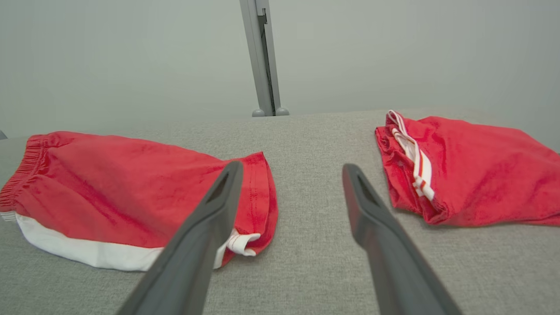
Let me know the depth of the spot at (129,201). 23.4 cm.
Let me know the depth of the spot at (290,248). 22.1 cm.
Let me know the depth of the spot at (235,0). 60.1 cm.
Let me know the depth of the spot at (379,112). 44.0 cm.
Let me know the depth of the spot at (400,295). 6.0 cm.
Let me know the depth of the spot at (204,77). 71.6 cm.
